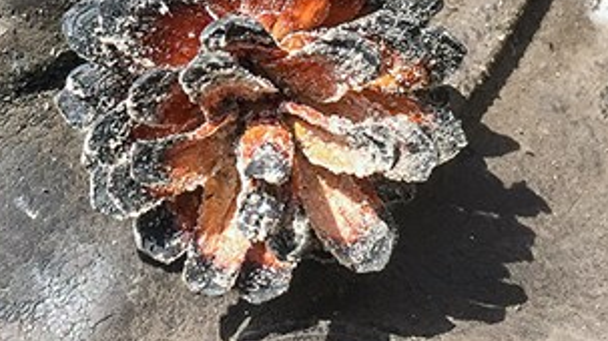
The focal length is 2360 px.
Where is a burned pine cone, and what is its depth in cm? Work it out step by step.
Position in the image: (261, 95)
Edges: (89, 167), (438, 7)
Size in pixels = sqrt((438 - 89)^2 + (167 - 7)^2) = 384 px
Actual size ≈ 4.7 cm
Distance = focal length * actual size / size in pixels = 2360 * 4.7 / 384 = 28.9 cm
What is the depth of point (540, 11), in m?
0.34
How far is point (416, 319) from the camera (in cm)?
30.3
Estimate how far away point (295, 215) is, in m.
0.29
